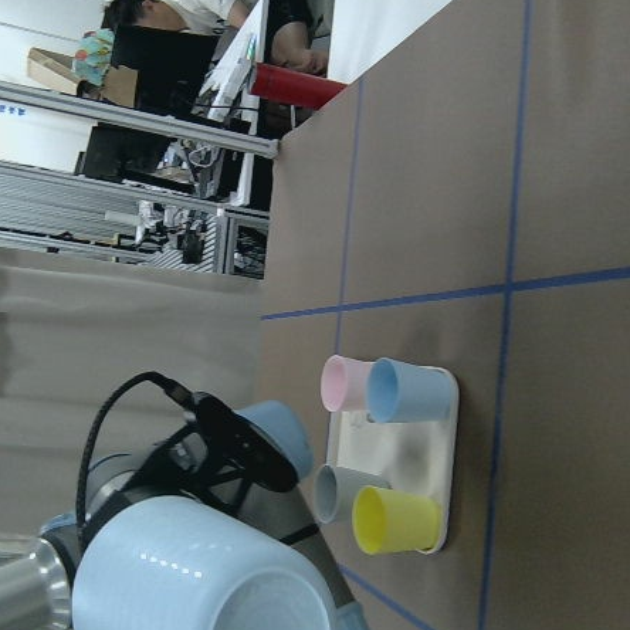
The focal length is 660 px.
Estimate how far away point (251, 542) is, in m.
0.318
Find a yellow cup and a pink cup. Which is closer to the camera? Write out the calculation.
Yellow cup: pixel (390, 520), depth ≈ 72.1 cm
Pink cup: pixel (344, 378), depth ≈ 85.6 cm
Compare the depths: 72.1 < 85.6
Closer: yellow cup
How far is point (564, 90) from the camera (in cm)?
65.8
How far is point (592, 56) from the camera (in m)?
0.626
